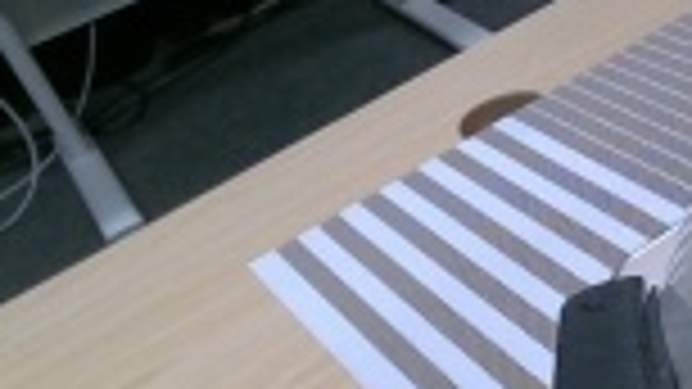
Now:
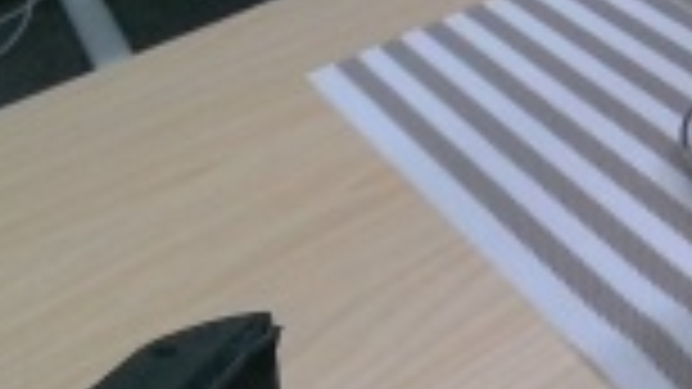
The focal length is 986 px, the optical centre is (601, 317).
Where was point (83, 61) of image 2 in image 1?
[88, 221]
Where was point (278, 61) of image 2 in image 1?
[221, 251]
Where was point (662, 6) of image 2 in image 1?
[593, 153]
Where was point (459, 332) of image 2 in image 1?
out of view
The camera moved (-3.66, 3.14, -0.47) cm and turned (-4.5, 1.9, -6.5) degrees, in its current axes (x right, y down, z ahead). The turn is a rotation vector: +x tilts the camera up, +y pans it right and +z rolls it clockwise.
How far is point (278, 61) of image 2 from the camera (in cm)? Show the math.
Match in image 1: (221, 251)
Lens distortion: small
Without the rotation = (221, 251) rotated by (4.5, -1.9, 6.5) degrees = (194, 126)
Shift in x = 194 − 278 = -84 px
Pixels from centre = 194 − 601 = -407 px
Depth = (focal length × move right − pixels from centre × move ahead) / shift = (986 × (-3.66) − (-407) × (-0.47)) / (-84) = (-3608.76 − 191.29) / (-84) = -3800.05 / (-84) = 45.2 cm
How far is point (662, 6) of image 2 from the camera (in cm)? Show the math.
Match in image 1: (593, 153)
Lens distortion: small
Without the rotation = (593, 153) rotated by (4.5, -1.9, 6.5) degrees = (583, 71)
Shift in x = 583 − 662 = -79 px
Pixels from centre = 583 − 601 = -18 px
Depth = (focal length × move right − pixels from centre × move ahead) / shift = (986 × (-3.66) − (-18) × (-0.47)) / (-79) = (-3608.76 − 8.46) / (-79) = -3617.22 / (-79) = 45.8 cm
